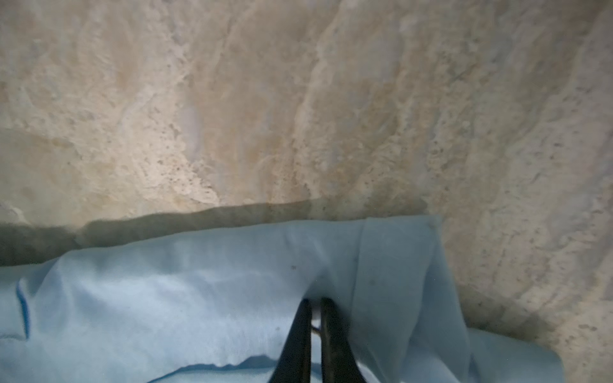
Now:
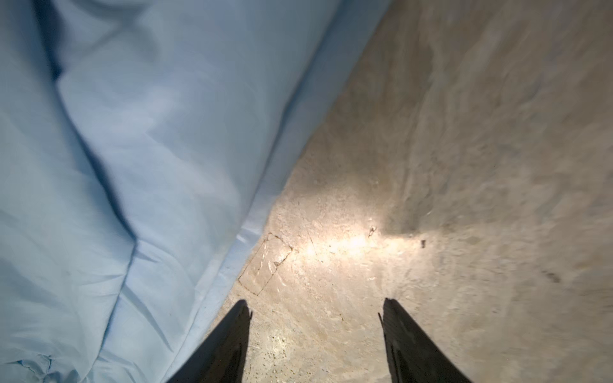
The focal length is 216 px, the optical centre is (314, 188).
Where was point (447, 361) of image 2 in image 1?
on the gripper
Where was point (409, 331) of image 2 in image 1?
on the gripper
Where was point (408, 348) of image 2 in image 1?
on the gripper
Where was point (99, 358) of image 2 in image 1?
out of view
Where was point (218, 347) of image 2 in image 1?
on the gripper
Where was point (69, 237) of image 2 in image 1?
out of view
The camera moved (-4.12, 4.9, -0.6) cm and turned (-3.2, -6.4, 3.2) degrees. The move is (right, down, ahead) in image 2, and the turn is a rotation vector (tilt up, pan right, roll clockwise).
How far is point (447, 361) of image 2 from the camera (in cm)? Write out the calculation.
Match in image 1: it moves with the camera, so can't triangulate
Estimated depth ≈ 5.7 cm
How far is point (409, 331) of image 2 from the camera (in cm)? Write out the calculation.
Match in image 1: it moves with the camera, so can't triangulate
Estimated depth ≈ 7.1 cm
